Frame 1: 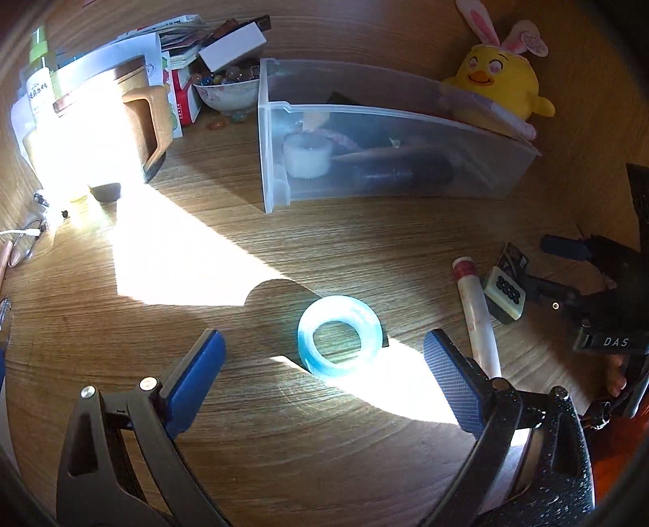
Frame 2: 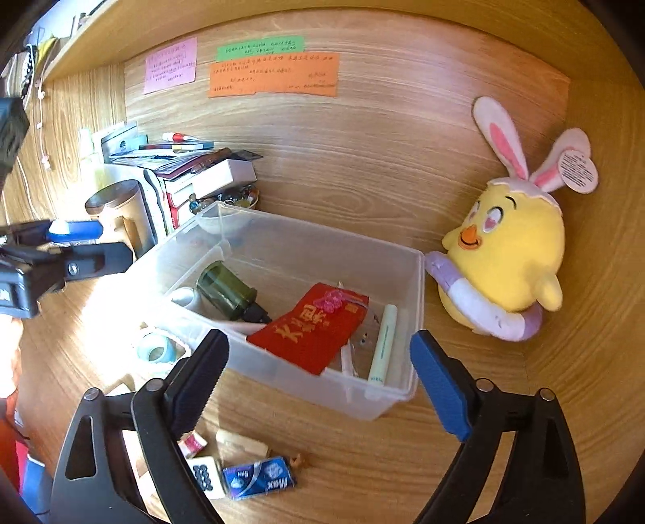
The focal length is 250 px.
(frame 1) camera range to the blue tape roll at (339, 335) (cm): 12.6
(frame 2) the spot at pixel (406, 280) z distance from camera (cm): 26.0
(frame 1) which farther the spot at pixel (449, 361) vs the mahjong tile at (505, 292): mahjong tile at (505, 292)
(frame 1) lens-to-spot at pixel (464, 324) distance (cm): 13.5
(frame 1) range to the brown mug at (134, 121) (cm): 12.6
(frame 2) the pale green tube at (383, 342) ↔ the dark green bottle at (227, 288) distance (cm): 15.9
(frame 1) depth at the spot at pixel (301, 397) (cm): 10.6
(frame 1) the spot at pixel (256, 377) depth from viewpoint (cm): 10.8
